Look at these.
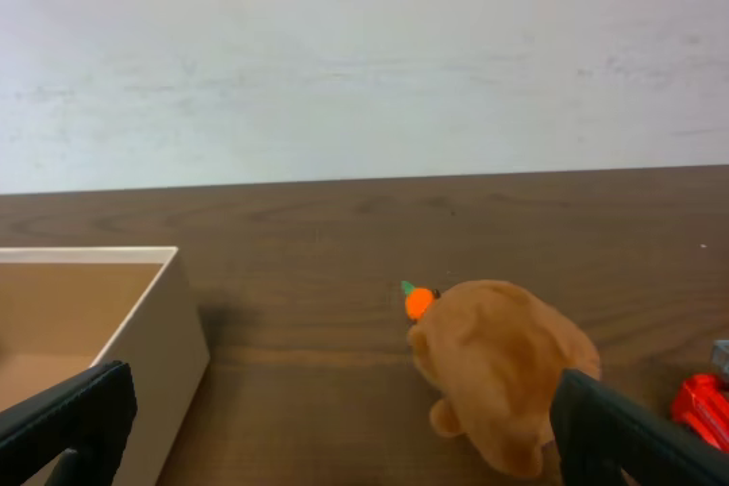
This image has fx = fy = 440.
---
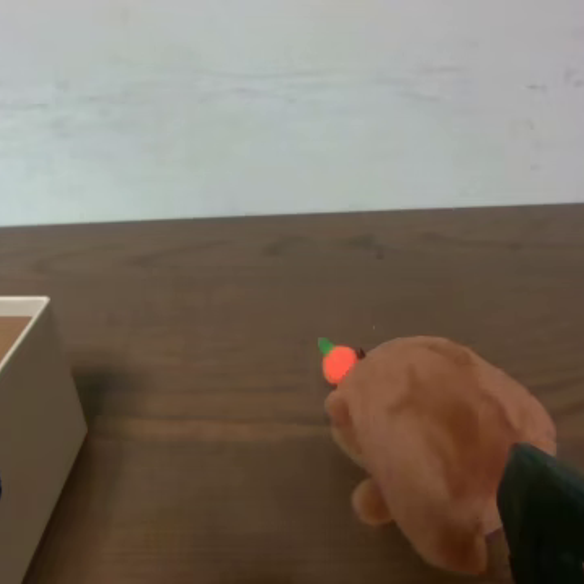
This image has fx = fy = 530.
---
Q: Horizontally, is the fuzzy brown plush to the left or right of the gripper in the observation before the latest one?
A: right
